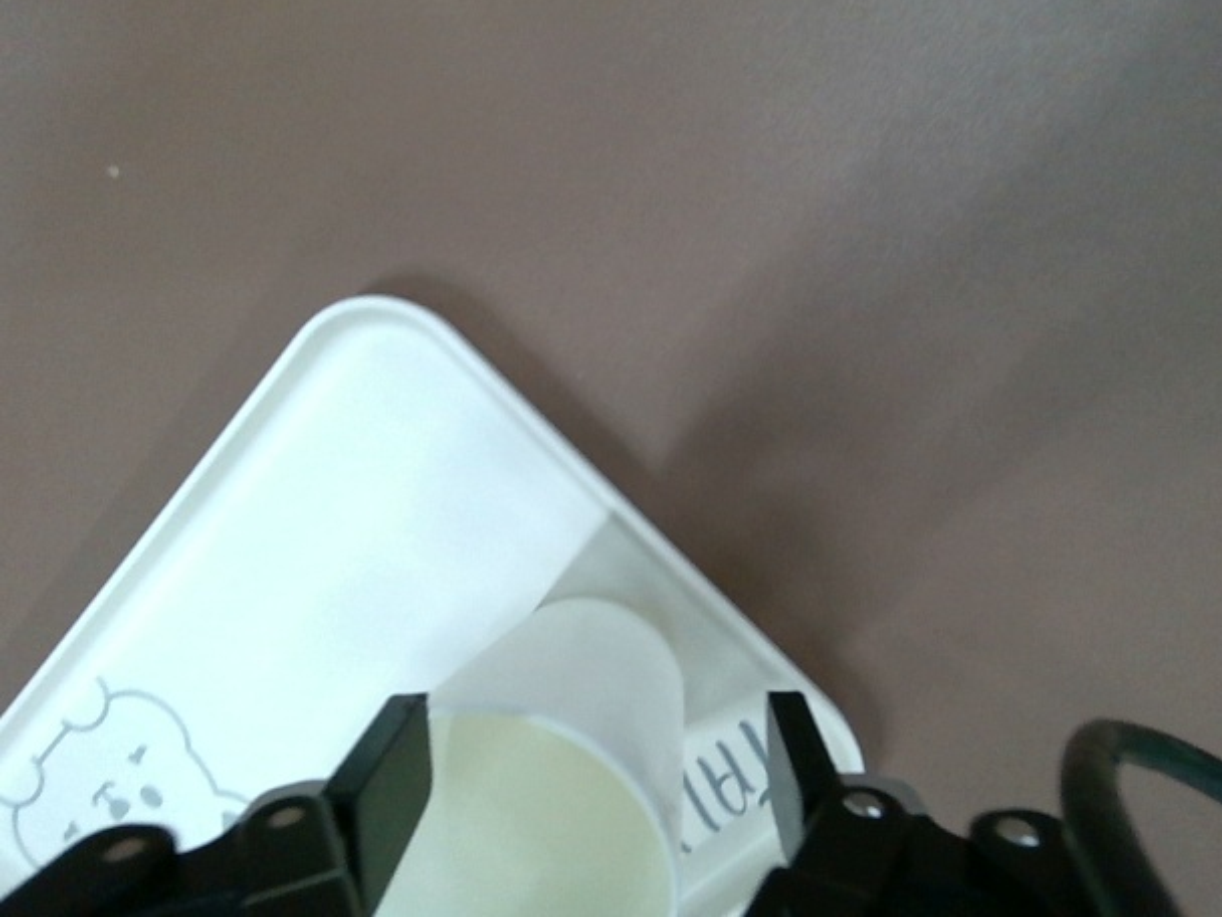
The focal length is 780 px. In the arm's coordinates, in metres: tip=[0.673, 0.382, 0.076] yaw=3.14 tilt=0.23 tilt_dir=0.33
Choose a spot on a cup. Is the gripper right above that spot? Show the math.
Cup: pixel (551, 815)
Where the gripper would land: (596, 720)
Gap right in the picture ≈ -0.004 m
Gap up in the picture ≈ -0.008 m
Picture right, in the arm's axes = (cos(yaw), sin(yaw)) = (cos(3.14), sin(3.14)) = (-1.000, 0.002)
Picture up, in the arm's axes = (-sin(yaw), cos(yaw)) = (-0.002, -1.000)
Move = gap right × picture right + gap up × picture up = -0.004 × (-1.000, 0.002) + (-0.008) × (-0.002, -1.000) = (0.004, 0.008) m
Goal = tip + move = (0.673, 0.382) + (0.004, 0.008) = (0.677, 0.390) m
Distance to move = √(0.004² + 0.008²) = 0.009 m
Lined up (within 0.02 m)? 0.009 < 0.02, so yes
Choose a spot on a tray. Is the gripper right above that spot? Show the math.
Tray: pixel (386, 505)
Where the gripper would land: (596, 720)
Gap right in the picture ≈ -0.087 m
Gap up in the picture ≈ 0.024 m
Picture right, in the arm's axes = (cos(yaw), sin(yaw)) = (cos(3.14), sin(3.14)) = (-1.000, 0.002)
Picture up, in the arm's axes = (-sin(yaw), cos(yaw)) = (-0.002, -1.000)
Move = gap right × picture right + gap up × picture up = -0.087 × (-1.000, 0.002) + 0.024 × (-0.002, -1.000) = (0.087, -0.024) m
Goal = tip + move = (0.673, 0.382) + (0.087, -0.024) = (0.760, 0.358) m
Distance to move = √(0.087² + (-0.024)²) = 0.090 m
Lined up (within 0.02 m)? 0.090 ≥ 0.02, so no
